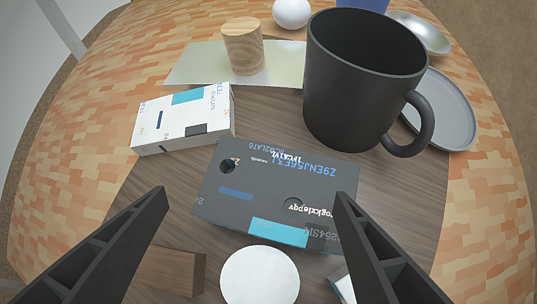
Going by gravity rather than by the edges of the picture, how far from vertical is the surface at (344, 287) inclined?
90 deg

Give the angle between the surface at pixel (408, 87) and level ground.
89 deg

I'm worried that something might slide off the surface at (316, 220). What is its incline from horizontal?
0 deg

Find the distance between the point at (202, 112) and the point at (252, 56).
77 millimetres

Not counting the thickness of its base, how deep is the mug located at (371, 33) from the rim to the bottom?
87 millimetres

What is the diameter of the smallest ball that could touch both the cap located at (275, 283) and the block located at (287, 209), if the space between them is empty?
4 millimetres

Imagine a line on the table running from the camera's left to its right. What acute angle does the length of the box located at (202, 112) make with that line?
7 deg

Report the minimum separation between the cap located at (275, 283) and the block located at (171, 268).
22 millimetres

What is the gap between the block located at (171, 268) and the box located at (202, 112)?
93 millimetres

